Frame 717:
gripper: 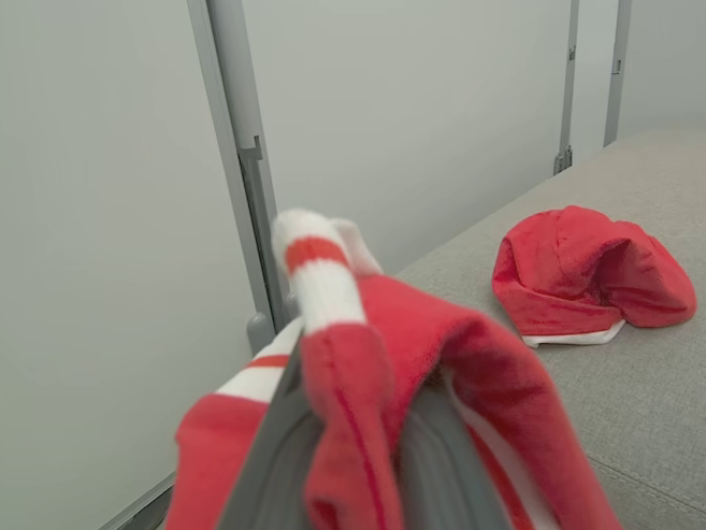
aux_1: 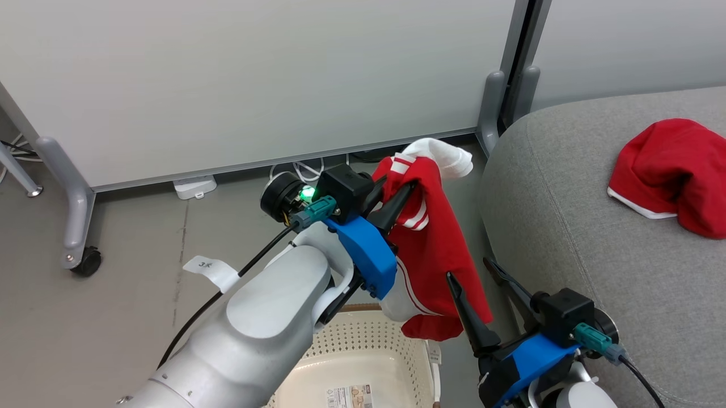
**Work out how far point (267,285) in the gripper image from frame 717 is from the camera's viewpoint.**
~82.4 cm.

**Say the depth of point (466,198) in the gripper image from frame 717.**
~119.2 cm.

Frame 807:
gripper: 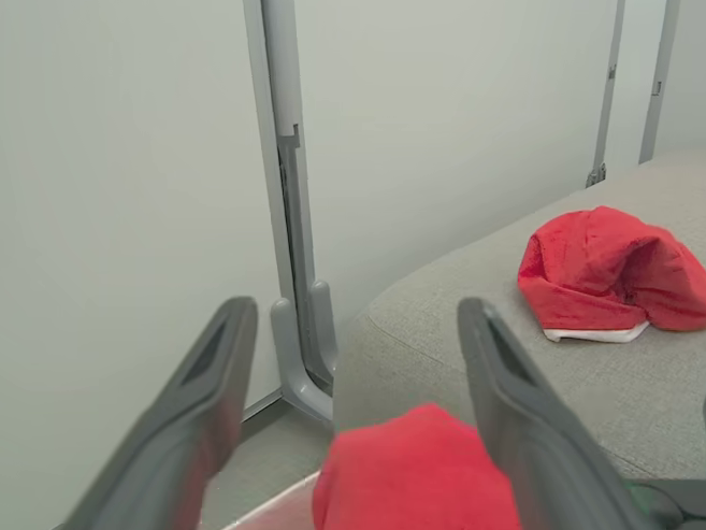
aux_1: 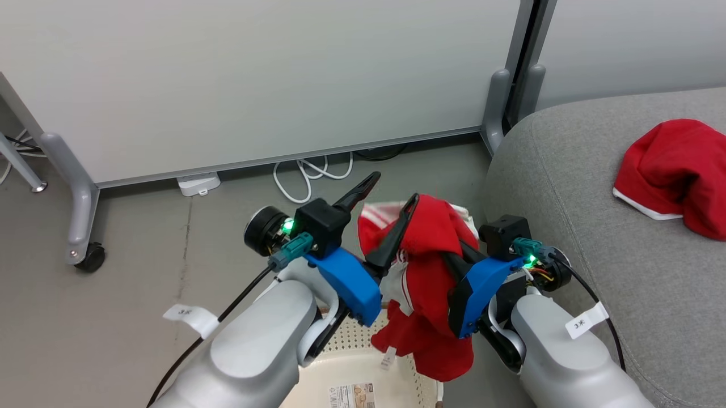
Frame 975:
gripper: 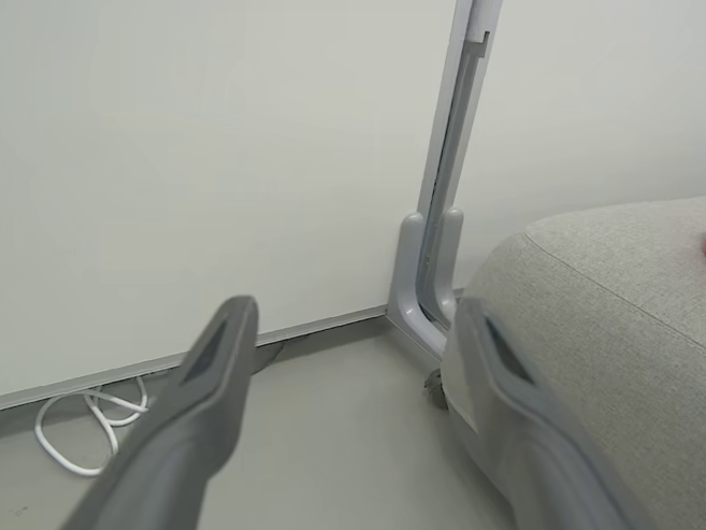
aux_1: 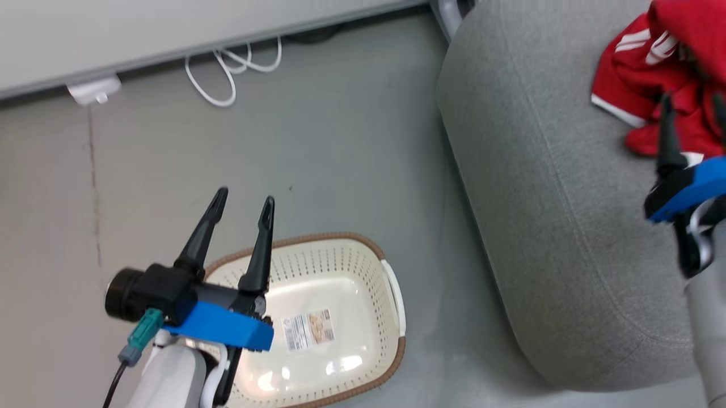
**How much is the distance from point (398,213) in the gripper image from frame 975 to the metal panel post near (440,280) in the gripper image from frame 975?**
~16.1 cm.

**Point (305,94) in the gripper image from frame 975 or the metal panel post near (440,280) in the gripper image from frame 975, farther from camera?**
The metal panel post near (440,280) in the gripper image from frame 975.

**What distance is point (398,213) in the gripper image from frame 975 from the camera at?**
~77.7 cm.

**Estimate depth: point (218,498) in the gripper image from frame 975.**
~60.4 cm.

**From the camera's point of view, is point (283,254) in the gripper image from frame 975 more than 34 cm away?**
Yep.

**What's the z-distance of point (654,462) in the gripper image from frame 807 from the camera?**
~35.9 cm.

